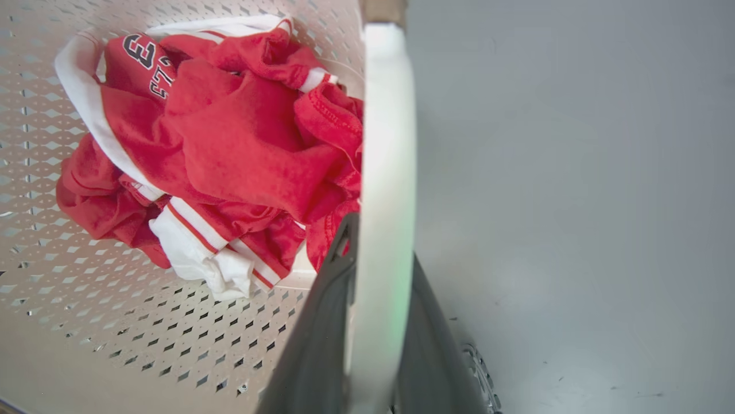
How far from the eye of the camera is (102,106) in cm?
15.0

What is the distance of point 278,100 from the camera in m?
0.154

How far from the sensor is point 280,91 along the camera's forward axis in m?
0.155

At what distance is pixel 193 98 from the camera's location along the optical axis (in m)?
0.148

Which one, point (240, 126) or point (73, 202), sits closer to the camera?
point (240, 126)

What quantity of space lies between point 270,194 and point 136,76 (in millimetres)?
123

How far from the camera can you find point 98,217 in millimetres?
191

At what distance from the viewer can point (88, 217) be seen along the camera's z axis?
191 mm

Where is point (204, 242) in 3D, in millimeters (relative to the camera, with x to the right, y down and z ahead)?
(-105, 25, 185)

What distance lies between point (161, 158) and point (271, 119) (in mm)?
73

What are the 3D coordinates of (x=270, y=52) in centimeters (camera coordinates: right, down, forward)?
(-5.1, -8.2, 15.3)

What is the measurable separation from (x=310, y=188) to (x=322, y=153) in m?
0.019

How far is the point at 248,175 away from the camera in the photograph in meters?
0.144

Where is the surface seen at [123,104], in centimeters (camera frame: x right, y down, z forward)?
(-13.6, -5.5, 15.6)

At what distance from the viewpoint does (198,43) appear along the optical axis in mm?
164

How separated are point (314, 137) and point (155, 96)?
10.7 centimetres

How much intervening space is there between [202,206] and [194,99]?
65 mm

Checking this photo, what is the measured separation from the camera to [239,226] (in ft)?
0.624
